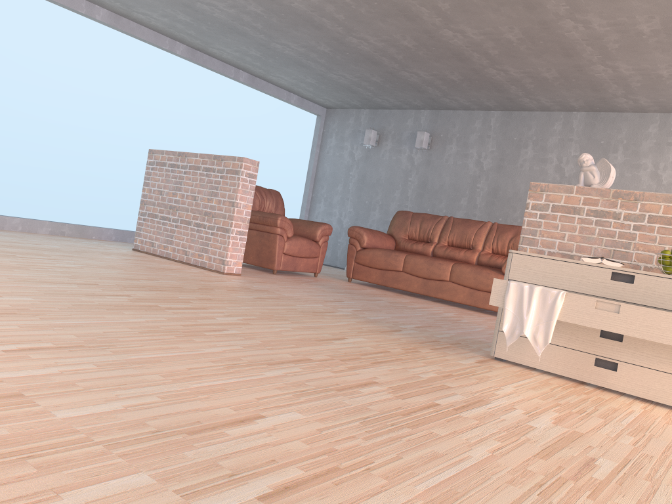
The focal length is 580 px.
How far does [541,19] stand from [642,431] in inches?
137

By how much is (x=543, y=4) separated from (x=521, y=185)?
3.29 meters

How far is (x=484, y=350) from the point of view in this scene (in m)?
3.48

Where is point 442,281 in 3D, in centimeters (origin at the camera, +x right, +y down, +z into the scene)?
(110, 30, 601)

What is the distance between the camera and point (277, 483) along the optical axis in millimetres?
1224

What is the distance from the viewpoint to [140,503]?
3.44 ft

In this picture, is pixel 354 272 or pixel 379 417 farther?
pixel 354 272

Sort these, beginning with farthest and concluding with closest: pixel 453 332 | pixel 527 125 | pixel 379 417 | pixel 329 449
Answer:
pixel 527 125
pixel 453 332
pixel 379 417
pixel 329 449

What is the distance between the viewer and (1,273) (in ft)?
10.6

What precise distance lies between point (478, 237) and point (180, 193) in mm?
3265

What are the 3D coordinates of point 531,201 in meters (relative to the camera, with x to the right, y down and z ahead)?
(1.21, -0.31, 3.59)

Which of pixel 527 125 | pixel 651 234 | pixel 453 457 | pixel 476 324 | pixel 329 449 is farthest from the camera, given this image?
pixel 527 125

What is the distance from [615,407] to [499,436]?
3.30 ft

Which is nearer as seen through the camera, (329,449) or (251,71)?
(329,449)

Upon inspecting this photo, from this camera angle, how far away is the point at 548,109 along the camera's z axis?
23.3 ft

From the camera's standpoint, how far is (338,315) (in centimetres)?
388

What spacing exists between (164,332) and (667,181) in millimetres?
5980

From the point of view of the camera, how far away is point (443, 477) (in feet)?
4.64

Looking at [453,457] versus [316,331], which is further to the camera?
[316,331]

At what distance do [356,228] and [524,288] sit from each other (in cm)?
388

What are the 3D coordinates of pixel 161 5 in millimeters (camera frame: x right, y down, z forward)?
(-1736, -2455, 5798)

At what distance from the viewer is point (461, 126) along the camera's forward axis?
7.92 meters

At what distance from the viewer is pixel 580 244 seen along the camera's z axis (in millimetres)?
3403
